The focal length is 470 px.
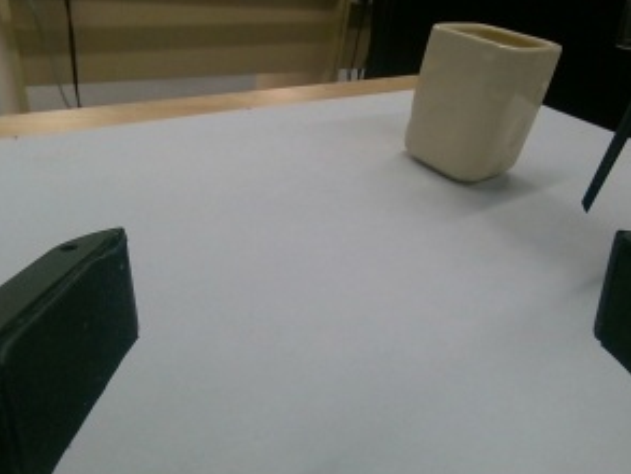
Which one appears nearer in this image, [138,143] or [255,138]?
[138,143]

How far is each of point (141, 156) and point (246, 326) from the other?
187 mm

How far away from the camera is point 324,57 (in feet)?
6.414

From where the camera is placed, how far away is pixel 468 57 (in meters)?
0.339

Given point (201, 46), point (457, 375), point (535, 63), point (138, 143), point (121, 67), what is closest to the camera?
point (457, 375)

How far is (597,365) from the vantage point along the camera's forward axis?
0.761ft

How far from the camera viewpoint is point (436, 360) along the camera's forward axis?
0.718ft

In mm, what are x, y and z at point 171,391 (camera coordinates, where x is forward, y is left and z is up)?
(185, 57, -61)

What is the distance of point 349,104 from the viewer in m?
0.515

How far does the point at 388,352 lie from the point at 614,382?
0.368 ft

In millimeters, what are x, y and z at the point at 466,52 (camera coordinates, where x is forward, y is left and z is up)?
(339, -110, 134)

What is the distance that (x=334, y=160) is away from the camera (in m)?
0.389

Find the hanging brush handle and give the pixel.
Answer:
(621, 132)

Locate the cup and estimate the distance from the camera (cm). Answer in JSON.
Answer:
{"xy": [479, 100], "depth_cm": 34.3}

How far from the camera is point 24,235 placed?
0.822ft

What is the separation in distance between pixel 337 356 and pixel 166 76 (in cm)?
159.7

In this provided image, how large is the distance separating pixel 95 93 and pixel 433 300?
155.0 cm

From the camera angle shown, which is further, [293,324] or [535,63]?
[535,63]

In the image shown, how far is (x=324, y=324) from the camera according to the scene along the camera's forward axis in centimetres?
22.9
